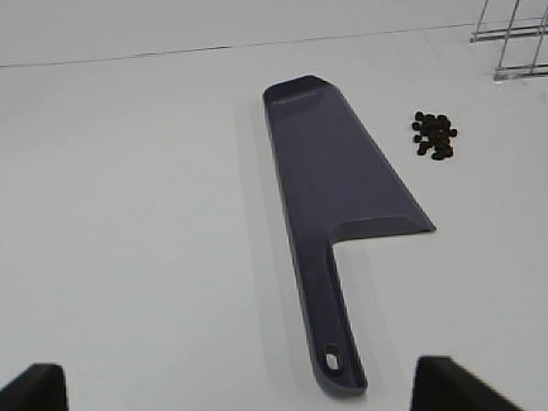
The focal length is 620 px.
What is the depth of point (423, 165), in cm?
53.2
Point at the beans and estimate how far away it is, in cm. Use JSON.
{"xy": [435, 134], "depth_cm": 55.6}
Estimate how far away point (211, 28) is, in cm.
70.4
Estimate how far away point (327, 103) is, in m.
0.59
